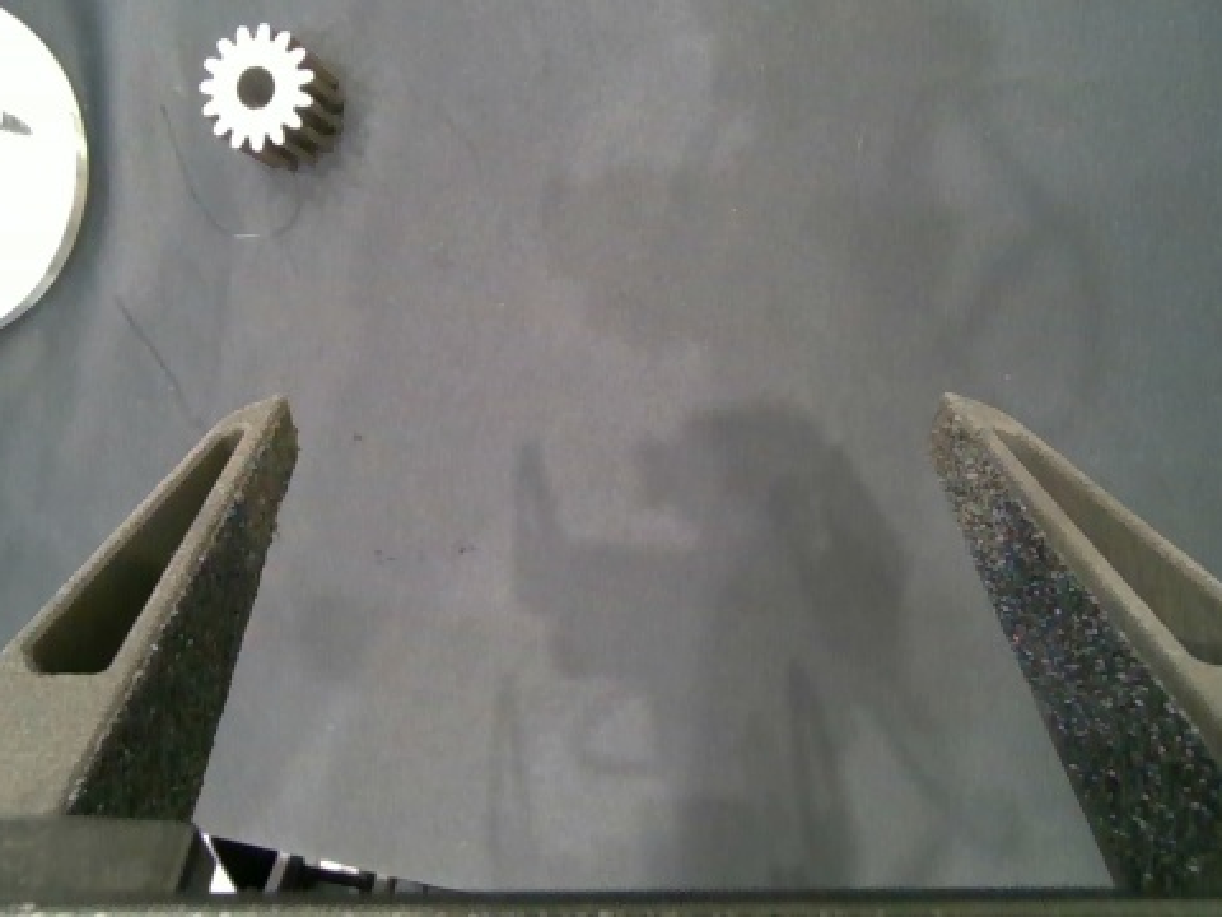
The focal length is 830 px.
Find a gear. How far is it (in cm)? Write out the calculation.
Pixel: (273, 90)
Edge pixels: (237, 146), (308, 51)
Size in pixels = sqrt((308 - 237)^2 + (146 - 51)^2) = 119 px
Real size: about 4.0 cm
Depth = focal length * real size / size in pixels = 830 * 4.0 / 119 = 27.9 cm
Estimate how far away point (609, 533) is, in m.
0.290
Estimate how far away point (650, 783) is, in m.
0.292
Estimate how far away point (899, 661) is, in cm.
27.3
